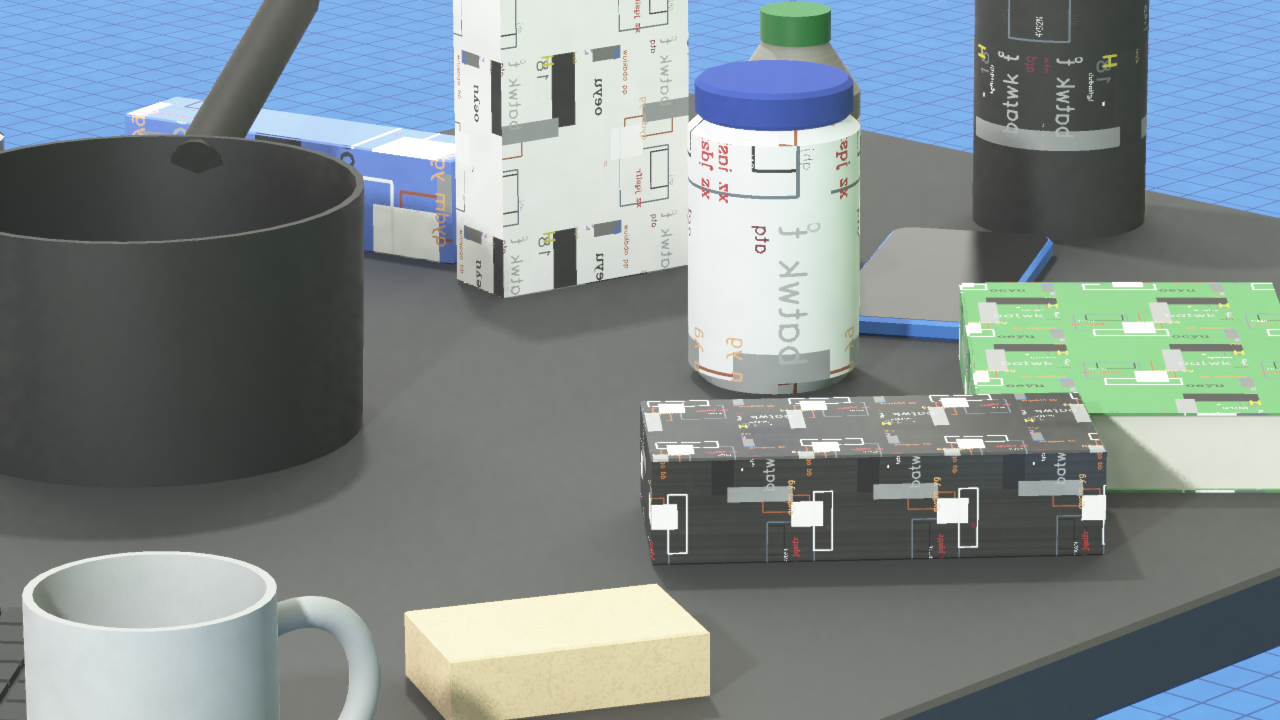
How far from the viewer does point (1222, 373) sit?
2.085m

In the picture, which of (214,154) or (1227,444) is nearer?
(1227,444)

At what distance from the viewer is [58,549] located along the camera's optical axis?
78.18 inches

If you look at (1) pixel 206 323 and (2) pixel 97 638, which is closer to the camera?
(2) pixel 97 638

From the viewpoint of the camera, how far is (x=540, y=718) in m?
1.810

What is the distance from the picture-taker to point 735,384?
85.42 inches

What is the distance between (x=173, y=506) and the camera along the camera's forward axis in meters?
2.034

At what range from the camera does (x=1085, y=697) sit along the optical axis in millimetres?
1885

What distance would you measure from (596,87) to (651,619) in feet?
1.695

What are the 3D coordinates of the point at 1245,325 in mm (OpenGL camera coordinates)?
(237, 13, -2149)

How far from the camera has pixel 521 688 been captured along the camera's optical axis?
180.6cm

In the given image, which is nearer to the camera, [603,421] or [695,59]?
[603,421]

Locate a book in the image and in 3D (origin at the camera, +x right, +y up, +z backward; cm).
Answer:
(1143,373), at (19.1, -0.5, -208.6)

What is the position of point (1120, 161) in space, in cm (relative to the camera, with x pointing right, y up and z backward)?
(20.9, 8.6, -239.6)

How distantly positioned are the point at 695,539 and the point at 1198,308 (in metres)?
0.304

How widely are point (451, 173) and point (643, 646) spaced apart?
0.568m

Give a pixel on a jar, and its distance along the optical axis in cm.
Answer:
(773, 227), 214.6 cm

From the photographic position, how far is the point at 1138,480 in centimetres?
204.5

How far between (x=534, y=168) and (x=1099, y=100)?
0.258 metres
